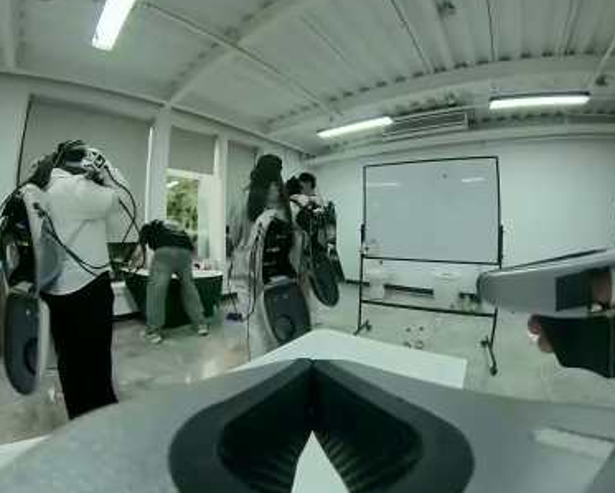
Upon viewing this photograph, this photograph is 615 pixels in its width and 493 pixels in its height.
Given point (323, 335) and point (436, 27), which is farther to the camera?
point (436, 27)

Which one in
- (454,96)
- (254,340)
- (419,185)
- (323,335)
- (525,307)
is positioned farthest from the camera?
(454,96)

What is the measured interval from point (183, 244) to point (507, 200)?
13.501 feet

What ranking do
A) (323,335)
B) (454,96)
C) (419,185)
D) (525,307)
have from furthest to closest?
(454,96)
(419,185)
(323,335)
(525,307)

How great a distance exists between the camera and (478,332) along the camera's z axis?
2.165 metres

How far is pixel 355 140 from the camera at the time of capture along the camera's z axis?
415.9 cm

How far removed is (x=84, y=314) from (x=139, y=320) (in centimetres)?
201.1

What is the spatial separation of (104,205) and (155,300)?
137.4 centimetres

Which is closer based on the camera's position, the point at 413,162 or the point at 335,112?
the point at 413,162

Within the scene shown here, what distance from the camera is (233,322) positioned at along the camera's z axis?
105.63 inches

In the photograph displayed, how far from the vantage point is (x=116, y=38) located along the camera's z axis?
1.194m

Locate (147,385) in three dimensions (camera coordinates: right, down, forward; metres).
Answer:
(-1.110, 0.972, 1.442)

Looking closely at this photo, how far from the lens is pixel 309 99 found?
300.9 cm

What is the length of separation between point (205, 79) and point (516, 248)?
181.31 inches

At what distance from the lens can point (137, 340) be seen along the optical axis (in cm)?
202.7

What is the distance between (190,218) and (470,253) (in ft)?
11.244

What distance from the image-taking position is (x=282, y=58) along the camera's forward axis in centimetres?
213.3

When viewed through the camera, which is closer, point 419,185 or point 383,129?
point 419,185

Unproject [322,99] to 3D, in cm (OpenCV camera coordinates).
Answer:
(18.4, -181.9, 281.4)

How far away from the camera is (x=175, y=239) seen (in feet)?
6.737

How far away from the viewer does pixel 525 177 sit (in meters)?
2.811

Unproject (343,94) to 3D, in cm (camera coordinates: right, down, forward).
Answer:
(46.3, -193.3, 286.1)

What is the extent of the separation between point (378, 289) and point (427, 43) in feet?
10.547
